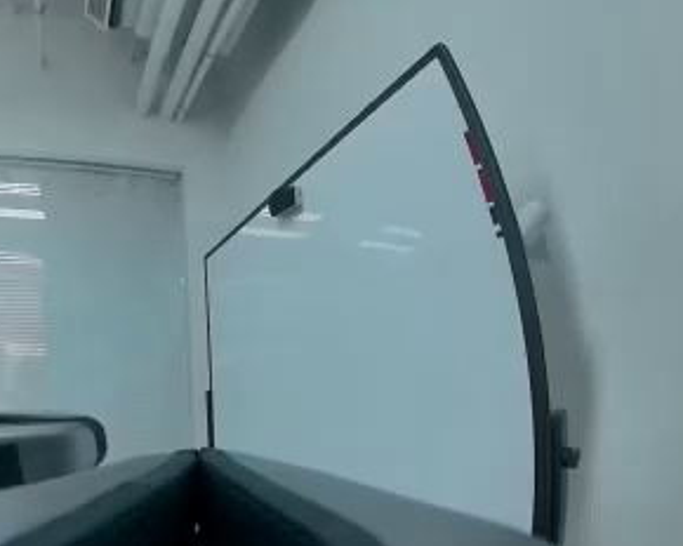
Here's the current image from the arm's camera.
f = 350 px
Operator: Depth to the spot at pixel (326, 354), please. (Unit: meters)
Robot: 0.82
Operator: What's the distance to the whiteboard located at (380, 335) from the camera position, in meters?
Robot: 0.70
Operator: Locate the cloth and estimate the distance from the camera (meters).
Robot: cloth not visible
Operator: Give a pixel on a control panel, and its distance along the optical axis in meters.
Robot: not found
